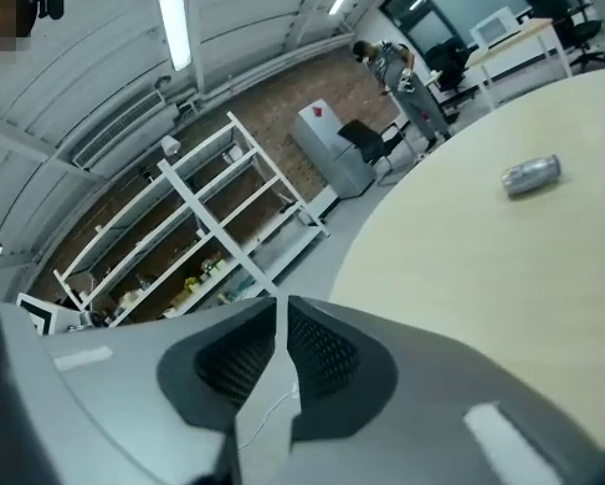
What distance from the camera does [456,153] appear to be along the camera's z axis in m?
0.40

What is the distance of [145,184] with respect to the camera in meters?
1.97

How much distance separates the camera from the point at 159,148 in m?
1.97

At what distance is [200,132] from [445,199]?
294.2 centimetres

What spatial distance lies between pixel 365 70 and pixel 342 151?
2889mm

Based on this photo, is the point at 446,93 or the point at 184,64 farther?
the point at 446,93

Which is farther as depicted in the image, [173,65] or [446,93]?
[446,93]

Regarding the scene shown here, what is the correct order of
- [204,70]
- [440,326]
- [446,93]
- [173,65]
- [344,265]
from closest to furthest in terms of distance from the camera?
1. [440,326]
2. [344,265]
3. [173,65]
4. [204,70]
5. [446,93]

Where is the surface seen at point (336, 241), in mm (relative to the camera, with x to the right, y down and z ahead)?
(385, -3, 2166)

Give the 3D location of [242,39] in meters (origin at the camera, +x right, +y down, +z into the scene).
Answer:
(-0.764, -2.718, 1.561)

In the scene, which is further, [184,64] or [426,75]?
[426,75]

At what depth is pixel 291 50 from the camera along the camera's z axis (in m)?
2.25

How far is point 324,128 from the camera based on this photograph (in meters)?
2.27

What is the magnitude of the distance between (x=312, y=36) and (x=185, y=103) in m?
2.97

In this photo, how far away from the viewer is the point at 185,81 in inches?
63.72

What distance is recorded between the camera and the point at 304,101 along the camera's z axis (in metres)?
2.70

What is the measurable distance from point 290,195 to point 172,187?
5.520ft

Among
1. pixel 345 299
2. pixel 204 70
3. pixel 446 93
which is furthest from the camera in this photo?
pixel 446 93

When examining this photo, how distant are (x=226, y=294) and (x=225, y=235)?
914mm

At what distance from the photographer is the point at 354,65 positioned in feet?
9.95

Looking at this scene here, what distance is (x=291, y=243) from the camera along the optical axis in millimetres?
2572

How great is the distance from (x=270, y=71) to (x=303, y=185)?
6.534 ft

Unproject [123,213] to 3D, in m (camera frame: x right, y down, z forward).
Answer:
(-1.834, -0.225, 1.437)
